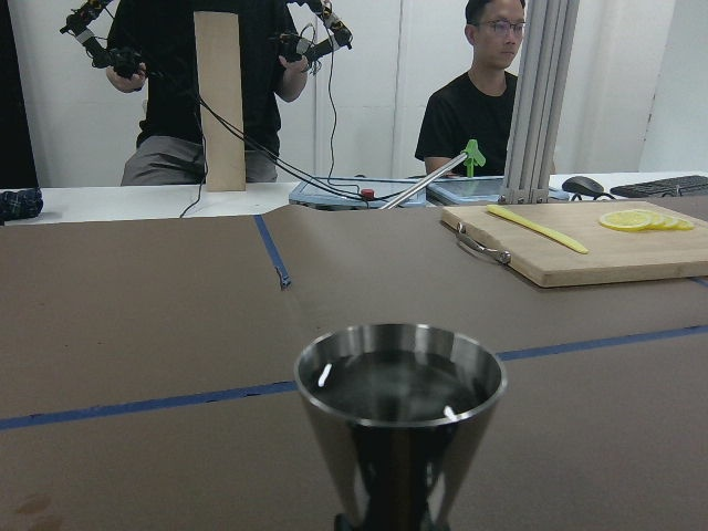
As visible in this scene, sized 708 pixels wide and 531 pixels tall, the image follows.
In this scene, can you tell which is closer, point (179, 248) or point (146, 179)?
point (179, 248)

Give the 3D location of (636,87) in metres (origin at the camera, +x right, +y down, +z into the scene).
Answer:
(1.313, -0.841, 2.388)

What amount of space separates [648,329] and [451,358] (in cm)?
34.9

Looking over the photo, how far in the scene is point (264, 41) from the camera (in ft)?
4.945

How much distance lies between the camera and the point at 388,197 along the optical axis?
110.5 cm

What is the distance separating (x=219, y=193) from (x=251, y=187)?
98mm

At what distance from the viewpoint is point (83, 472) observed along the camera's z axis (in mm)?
249

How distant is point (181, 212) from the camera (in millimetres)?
1065

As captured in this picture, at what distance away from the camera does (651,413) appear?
1.009 ft

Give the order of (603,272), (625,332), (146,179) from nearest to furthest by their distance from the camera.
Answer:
(625,332) < (603,272) < (146,179)

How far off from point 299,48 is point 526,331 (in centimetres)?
111.6

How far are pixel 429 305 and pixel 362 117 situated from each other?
2.331 meters

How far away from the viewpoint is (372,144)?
8.835 feet

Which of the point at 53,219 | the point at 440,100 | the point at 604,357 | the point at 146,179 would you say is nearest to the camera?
the point at 604,357

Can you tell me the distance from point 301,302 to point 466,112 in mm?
1500

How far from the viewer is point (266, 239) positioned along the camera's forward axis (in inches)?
23.26

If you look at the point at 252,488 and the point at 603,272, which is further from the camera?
the point at 603,272

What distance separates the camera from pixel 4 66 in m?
1.977

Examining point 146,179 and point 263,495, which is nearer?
point 263,495

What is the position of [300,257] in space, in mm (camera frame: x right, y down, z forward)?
(-57, -12, 539)

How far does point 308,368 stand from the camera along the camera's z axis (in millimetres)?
125

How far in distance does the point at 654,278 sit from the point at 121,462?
0.489 meters

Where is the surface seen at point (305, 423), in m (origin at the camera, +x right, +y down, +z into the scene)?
(-0.027, 0.087, 0.289)
